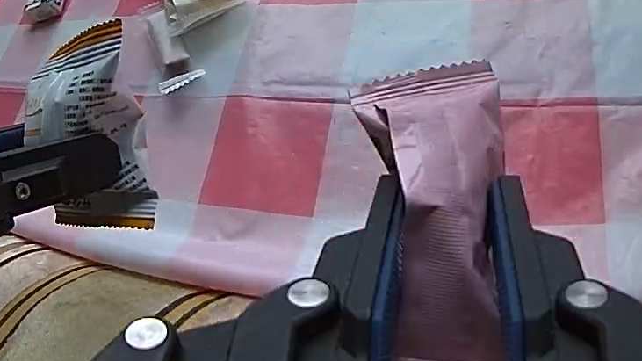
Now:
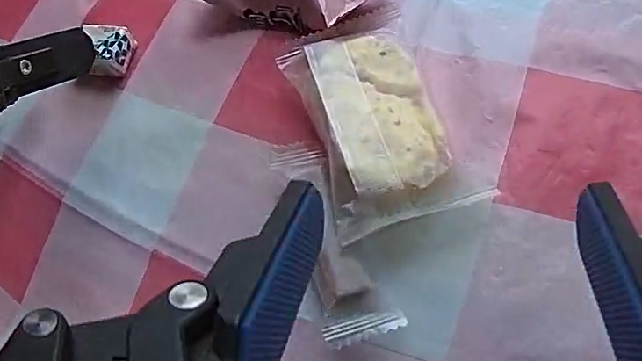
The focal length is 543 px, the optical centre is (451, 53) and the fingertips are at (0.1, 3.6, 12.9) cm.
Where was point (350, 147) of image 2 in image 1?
out of view
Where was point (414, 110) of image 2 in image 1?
out of view
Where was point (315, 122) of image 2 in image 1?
out of view
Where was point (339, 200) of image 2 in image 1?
[168, 15]
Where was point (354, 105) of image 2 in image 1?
out of view
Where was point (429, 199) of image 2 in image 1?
[217, 4]
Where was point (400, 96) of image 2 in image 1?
out of view
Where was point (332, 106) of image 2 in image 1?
out of view
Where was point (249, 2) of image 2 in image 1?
out of view
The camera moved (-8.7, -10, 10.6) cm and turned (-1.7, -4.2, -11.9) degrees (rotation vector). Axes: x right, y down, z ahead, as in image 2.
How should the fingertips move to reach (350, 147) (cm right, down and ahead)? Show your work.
Match in image 1: out of view, so can't triangulate
Estimated depth ≈ 16.4 cm
Right of the camera = (x - centre x) * depth / focal length = (350 - 451) * 16.4 / 543 = -3.1 cm
Down from the camera = (y - centre y) * depth / focal length = (147 - 53) * 16.4 / 543 = 2.8 cm
Offset = (right, down, depth) - fingertips = (-3.1, 2.8, 16.4) - (0.1, 3.6, 12.9) = (-3.2, -0.8, 3.5) cm
Is that point where the fingertips would close? no
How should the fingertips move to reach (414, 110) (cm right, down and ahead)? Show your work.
Match in image 1: out of view, so can't triangulate
Estimated depth ≈ 17.9 cm
Right of the camera = (x - centre x) * depth / focal length = (414 - 451) * 17.9 / 543 = -1.2 cm
Down from the camera = (y - centre y) * depth / focal length = (110 - 53) * 17.9 / 543 = 1.9 cm
Offset = (right, down, depth) - fingertips = (-1.2, 1.9, 17.9) - (0.1, 3.6, 12.9) = (-1.3, -1.7, 5.0) cm
Is that point where the fingertips would close? no
